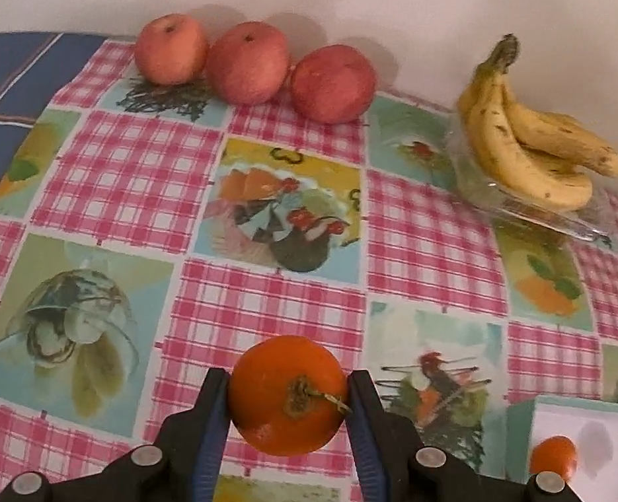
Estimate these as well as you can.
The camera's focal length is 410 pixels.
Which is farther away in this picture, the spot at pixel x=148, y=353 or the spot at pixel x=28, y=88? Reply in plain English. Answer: From the camera's viewpoint, the farther of the spot at pixel x=148, y=353 and the spot at pixel x=28, y=88 is the spot at pixel x=28, y=88.
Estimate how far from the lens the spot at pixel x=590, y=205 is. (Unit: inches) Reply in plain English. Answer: The depth of the spot at pixel x=590, y=205 is 13.3 inches.
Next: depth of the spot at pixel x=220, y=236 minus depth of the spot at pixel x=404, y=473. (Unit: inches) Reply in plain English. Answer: The camera's distance to the spot at pixel x=220, y=236 is greater than its distance to the spot at pixel x=404, y=473 by 7.9 inches.
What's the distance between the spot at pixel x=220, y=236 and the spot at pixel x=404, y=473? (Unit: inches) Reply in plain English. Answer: In the real scene, the spot at pixel x=220, y=236 and the spot at pixel x=404, y=473 are separated by 8.7 inches, point to point.
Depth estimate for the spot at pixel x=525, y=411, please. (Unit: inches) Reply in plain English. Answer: In this image, the depth of the spot at pixel x=525, y=411 is roughly 9.3 inches.
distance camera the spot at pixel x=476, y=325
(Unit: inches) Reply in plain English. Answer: The estimated depth of the spot at pixel x=476, y=325 from the camera is 11.2 inches.
